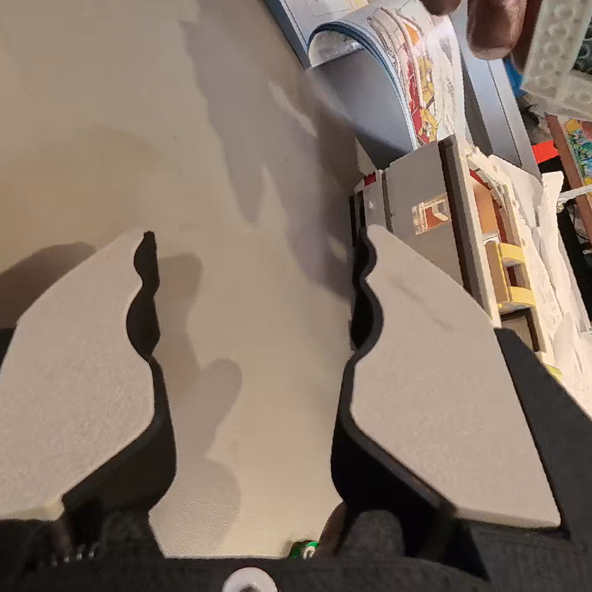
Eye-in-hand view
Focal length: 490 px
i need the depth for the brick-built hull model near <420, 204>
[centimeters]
About 25.0 centimeters
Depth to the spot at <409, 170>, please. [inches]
About 10.2 inches
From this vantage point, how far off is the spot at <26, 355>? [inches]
About 3.3 inches
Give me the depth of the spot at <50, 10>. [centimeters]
About 17.0 centimeters
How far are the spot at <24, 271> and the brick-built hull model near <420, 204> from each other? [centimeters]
About 18.5 centimeters
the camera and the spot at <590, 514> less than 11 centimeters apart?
Yes
